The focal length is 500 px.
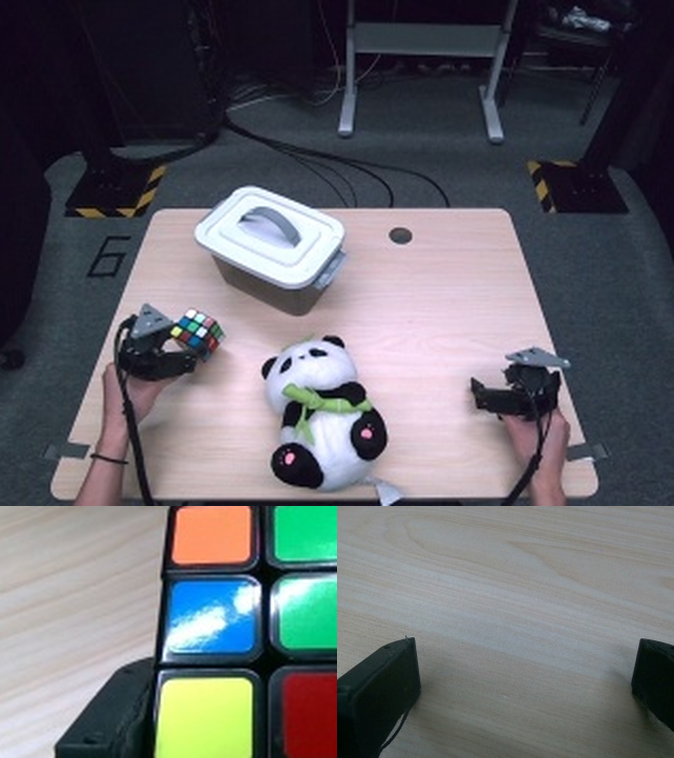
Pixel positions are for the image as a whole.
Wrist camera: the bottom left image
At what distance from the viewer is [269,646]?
3.11 inches

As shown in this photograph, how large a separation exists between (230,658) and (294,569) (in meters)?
0.020

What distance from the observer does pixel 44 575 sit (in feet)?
0.739

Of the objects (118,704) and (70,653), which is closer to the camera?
(118,704)

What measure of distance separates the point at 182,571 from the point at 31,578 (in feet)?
0.486

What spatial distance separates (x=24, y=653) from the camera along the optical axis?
202mm

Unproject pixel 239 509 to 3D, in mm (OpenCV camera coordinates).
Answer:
(14, -23, 95)

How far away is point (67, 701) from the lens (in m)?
0.185

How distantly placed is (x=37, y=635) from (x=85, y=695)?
0.118 feet

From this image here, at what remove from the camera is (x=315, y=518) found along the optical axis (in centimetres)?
9.0

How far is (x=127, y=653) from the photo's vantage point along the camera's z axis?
0.192 meters

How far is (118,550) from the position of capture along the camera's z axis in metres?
0.227

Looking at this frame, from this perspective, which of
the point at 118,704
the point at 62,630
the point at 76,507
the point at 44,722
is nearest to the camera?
the point at 118,704

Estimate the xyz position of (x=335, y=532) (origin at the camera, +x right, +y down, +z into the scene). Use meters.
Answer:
(0.030, -0.018, 0.088)

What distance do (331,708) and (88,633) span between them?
14.2 cm

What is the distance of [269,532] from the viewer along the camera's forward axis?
0.091 m

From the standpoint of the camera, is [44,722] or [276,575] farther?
[44,722]

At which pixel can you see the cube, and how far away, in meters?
(331, 635), 0.077 meters
